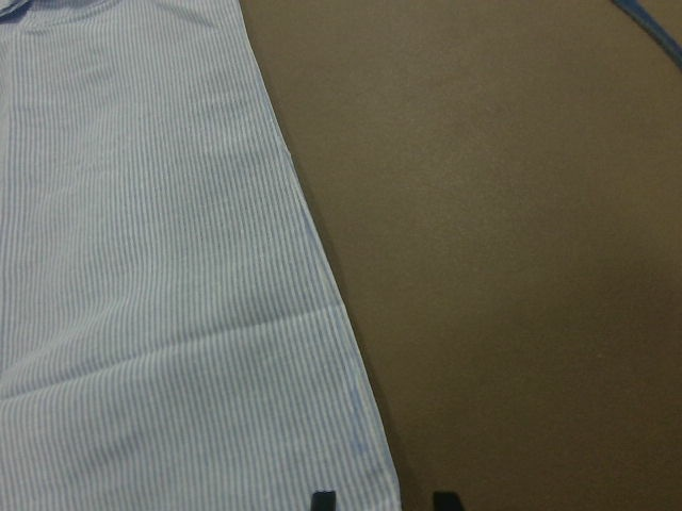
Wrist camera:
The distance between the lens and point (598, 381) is 0.160 metres.
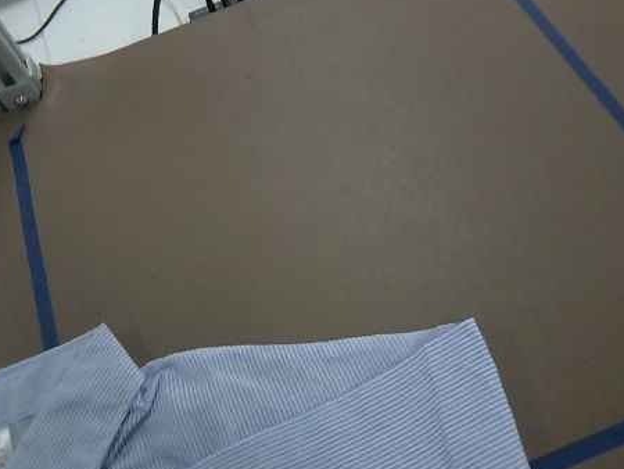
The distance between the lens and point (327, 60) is 0.482 metres.
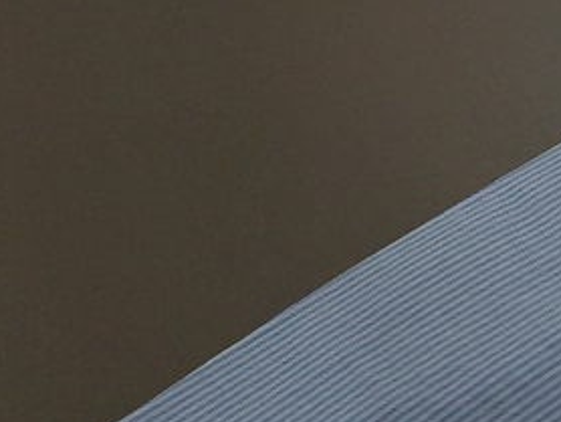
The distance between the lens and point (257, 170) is 0.343 metres.
